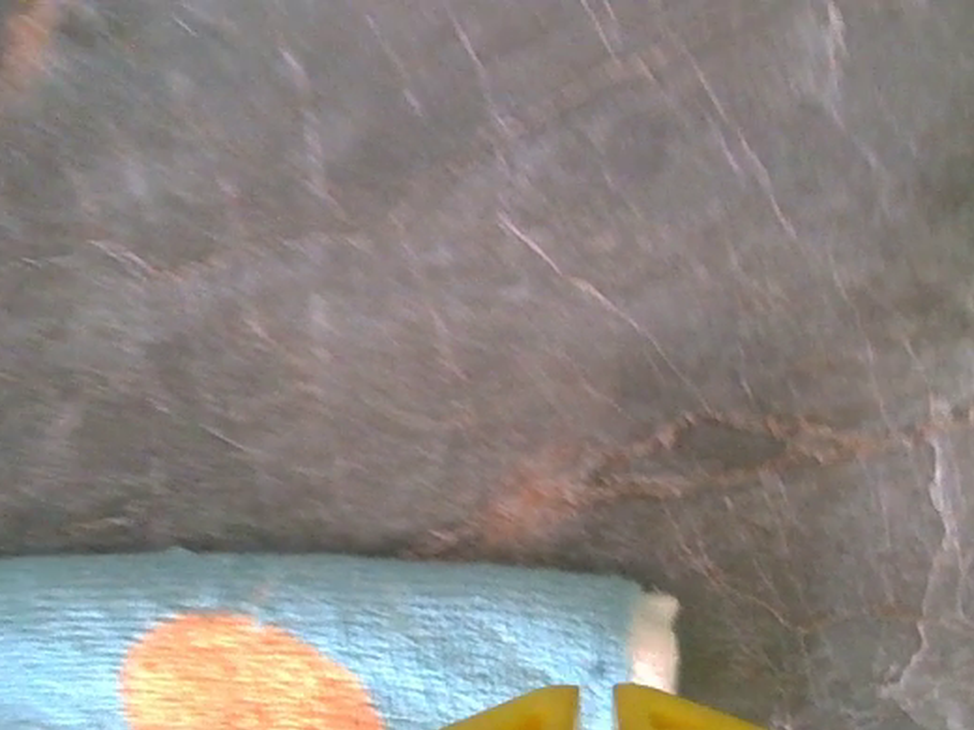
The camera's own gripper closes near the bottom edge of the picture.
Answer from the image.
sensor-to-towel at 178,687 distance: 11.8 cm
the towel at 178,687 left-right relation to gripper: left
